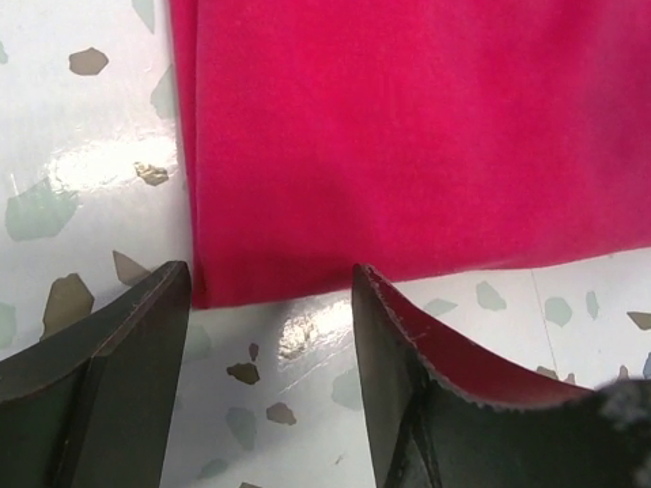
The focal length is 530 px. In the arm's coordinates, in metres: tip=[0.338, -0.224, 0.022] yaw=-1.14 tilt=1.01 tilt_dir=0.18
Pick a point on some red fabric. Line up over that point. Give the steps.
Red fabric: at (439, 53)
Where the gripper would land: (263, 274)
Gap right in the image: about 0.060 m
Gap up in the image: about 0.074 m
Image right, in the arm's axes = (cos(yaw), sin(yaw)) = (cos(-1.14), sin(-1.14)) = (0.418, -0.909)
Image up, in the arm's axes = (-sin(yaw), cos(yaw)) = (0.909, 0.418)
Move = gap right * image right + gap up * image up = 0.060 * (0.418, -0.909) + 0.074 * (0.909, 0.418) = (0.092, -0.024) m
New position = tip + move = (0.338, -0.224) + (0.092, -0.024) = (0.430, -0.248) m
Length of the move = sqrt(0.092^2 + (-0.024)^2) = 0.095 m
Already lined up (within 0.02 m)? 0.095 >= 0.02, so no
